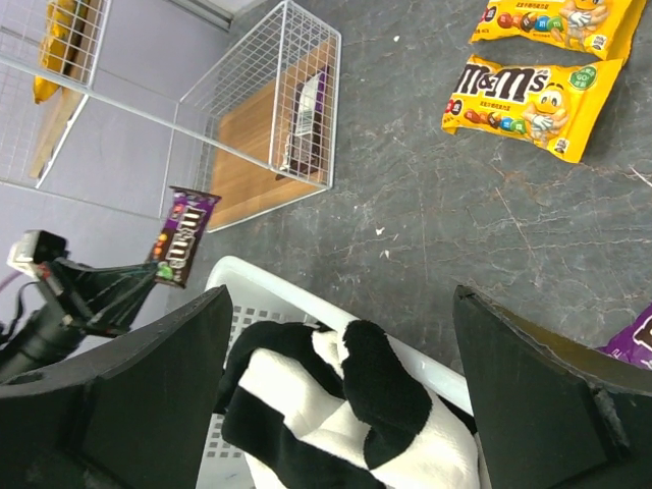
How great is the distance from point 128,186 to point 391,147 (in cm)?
57.8

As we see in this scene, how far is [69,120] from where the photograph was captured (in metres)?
0.388

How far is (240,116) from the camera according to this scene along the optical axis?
2.242ft

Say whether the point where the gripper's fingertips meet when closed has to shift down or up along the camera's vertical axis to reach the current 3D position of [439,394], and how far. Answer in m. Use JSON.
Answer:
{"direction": "down", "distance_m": 0.058}

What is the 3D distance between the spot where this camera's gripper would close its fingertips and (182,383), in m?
0.061

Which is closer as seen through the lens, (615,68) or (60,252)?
(615,68)

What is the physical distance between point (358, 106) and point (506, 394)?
422 mm

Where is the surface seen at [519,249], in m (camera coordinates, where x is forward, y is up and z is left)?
(0.304, -0.003, -0.136)

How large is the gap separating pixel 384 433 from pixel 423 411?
0.97 inches

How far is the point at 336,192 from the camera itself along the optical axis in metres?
0.478

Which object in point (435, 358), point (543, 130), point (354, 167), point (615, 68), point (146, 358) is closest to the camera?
point (146, 358)

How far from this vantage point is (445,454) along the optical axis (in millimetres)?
220

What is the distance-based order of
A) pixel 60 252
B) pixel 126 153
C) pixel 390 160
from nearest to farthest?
pixel 390 160
pixel 60 252
pixel 126 153

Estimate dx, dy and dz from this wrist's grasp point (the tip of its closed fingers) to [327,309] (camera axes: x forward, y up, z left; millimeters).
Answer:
(140, -25, 4)

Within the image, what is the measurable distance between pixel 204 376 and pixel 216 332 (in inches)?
0.58

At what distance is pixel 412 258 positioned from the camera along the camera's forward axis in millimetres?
379

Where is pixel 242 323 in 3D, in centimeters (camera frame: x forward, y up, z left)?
(44.5, -7.9, 8.3)

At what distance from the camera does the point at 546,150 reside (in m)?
0.301

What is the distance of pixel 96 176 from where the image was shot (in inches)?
30.88

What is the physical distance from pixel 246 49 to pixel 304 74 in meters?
0.246

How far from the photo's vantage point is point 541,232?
0.293 meters

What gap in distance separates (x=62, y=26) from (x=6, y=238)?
0.507 m

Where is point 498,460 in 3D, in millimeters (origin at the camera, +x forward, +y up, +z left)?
(102, -52, -41)

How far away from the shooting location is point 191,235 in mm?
492

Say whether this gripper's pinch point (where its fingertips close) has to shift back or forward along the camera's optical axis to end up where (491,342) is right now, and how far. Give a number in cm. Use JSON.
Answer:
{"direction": "back", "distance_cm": 4.3}

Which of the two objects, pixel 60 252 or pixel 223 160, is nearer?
pixel 60 252

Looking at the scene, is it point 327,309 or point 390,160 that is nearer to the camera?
point 327,309
